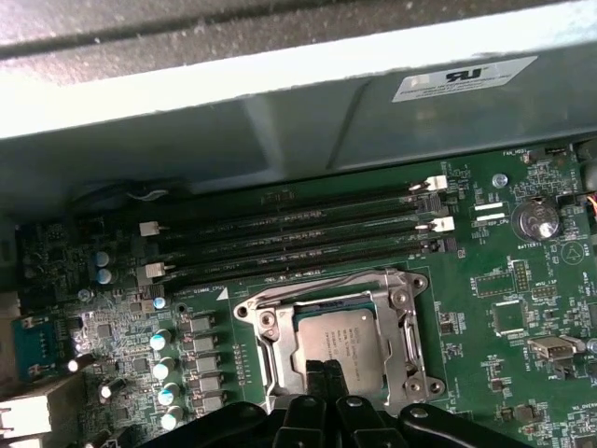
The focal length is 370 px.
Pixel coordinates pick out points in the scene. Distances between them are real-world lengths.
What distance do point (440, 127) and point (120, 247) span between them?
16.7cm

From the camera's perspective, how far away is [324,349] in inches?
7.38

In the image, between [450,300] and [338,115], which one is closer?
[338,115]

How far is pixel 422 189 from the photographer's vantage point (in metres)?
0.187

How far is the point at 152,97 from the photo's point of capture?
4.8 cm

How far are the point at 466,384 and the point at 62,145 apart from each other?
8.26 inches

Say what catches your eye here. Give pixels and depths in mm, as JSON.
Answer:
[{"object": "cpu cover", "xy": [403, 327], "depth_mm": 190}]

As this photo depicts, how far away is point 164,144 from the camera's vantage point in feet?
0.392

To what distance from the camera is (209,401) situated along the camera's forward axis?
7.43 inches

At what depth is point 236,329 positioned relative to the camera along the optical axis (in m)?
0.195

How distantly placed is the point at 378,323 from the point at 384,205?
0.199ft

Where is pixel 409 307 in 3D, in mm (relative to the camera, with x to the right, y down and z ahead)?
(57, 41, 189)

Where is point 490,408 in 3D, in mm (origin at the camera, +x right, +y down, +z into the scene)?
(102, 96, 194)

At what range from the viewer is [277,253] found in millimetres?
194

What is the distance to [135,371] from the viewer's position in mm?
196

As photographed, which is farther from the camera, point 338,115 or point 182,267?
point 182,267

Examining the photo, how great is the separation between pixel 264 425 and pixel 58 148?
3.83 inches
